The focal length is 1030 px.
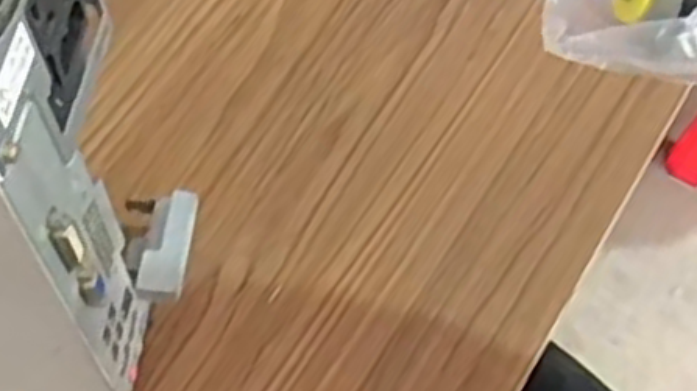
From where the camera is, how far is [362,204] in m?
0.49

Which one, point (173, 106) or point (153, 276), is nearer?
point (153, 276)

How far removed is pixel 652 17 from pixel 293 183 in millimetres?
295

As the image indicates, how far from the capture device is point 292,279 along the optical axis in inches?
18.57

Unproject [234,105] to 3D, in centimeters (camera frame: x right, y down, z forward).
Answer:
(-5.7, -4.5, 51.4)

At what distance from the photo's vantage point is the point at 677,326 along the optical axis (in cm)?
119.8

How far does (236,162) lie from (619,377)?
2.615 feet

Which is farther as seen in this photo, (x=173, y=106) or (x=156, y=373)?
(x=173, y=106)

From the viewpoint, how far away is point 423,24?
530 mm

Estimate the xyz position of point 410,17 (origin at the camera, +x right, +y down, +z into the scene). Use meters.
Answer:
(0.032, -0.092, 0.531)

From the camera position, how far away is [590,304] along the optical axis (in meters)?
1.20

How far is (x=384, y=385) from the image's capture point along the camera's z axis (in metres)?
0.45

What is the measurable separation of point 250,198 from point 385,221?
6.5cm

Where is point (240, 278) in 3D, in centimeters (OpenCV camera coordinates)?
(-4.8, 3.7, 47.1)

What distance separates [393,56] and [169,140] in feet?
0.40

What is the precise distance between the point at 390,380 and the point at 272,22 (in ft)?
0.65

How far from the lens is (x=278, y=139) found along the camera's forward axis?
1.666ft

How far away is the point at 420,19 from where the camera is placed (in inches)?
20.87

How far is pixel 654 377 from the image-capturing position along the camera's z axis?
117.5 cm

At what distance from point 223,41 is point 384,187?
0.382 feet
